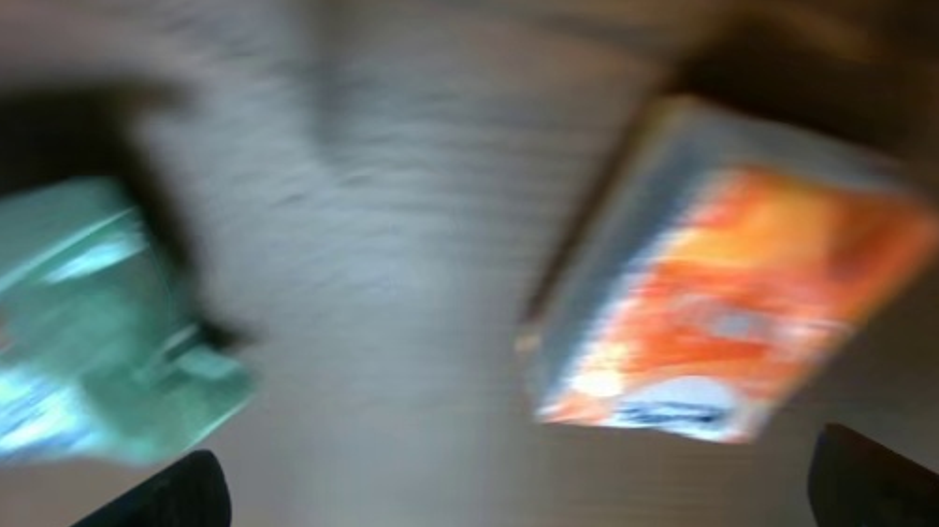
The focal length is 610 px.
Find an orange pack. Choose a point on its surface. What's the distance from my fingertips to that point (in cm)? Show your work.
Where the fingertips would meet: at (502, 492), depth: about 9.5 cm
Orange pack: at (760, 236), depth: about 10.3 cm
Ahead = object depth - fingertip depth = 10.3 - 9.5 = 0.8 cm
Right of the fingertips: about 4.4 cm
Down from the fingertips: about -4.1 cm
Straight-line distance = sqrt(ahead^2 + right^2 + down^2) = sqrt(0.8^2 + 4.4^2 + (-4.1)^2) = 6.1 cm
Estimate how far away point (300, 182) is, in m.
0.122
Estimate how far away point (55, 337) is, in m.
0.102
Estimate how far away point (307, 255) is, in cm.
13.5
